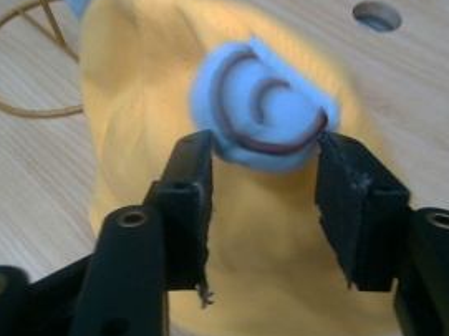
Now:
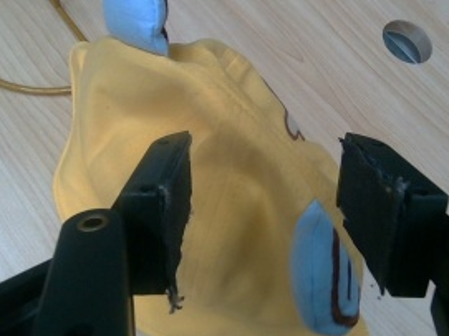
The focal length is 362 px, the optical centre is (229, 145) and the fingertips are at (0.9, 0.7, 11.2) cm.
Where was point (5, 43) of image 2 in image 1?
[23, 83]
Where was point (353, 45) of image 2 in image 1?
[328, 28]
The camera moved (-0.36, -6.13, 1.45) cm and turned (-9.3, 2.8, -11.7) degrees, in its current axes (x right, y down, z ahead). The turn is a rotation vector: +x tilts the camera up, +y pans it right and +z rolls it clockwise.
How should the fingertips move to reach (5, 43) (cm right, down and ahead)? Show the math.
Match in image 1: (23, 83)
Lens distortion: small
With the camera's turn undone = (23, 83) rotated by (9.3, -2.8, 11.7) degrees = (12, -29)
Parallax in y = -29 - 43 = -72 px
Pixels from centre = -29 - 145 = -174 px
Depth = (focal length * move down - pixels from centre * move ahead) / parallax = (362 * (-6.13) - (-174) * 1.45) / (-72) = (-2219.06 - (-252.3)) / (-72) = -1966.76 / (-72) = 27.3 cm
Right of the camera: about -17.0 cm
Down from the camera: about -7.8 cm
Offset = (right, down, depth) - fingertips = (-17.0, -7.8, 27.3) - (0.9, 0.7, 11.2) = (-17.9, -8.5, 16.1) cm
Between the fingers? no
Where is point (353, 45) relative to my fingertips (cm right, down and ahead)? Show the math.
Match in image 1: (328, 28)
Lens distortion: small
With the camera's turn undone = (328, 28) rotated by (9.3, -2.8, 11.7) degrees = (344, -16)
Parallax in y = -16 - 45 = -61 px
Pixels from centre = -16 - 145 = -161 px
Depth = (focal length * move down - pixels from centre * move ahead) / parallax = (362 * (-6.13) - (-161) * 1.45) / (-61) = (-2219.06 - (-233.45)) / (-61) = -1985.61 / (-61) = 32.6 cm
Right of the camera = (x - centre x) * depth / focal length = (353 - 229) * 32.6 / 362 = 11.2 cm
Down from the camera = (y - centre y) * depth / focal length = (45 - 145) * 32.6 / 362 = -9.0 cm
Offset = (right, down, depth) - fingertips = (11.2, -9.0, 32.6) - (0.9, 0.7, 11.2) = (10.3, -9.7, 21.4) cm
Between the fingers? no
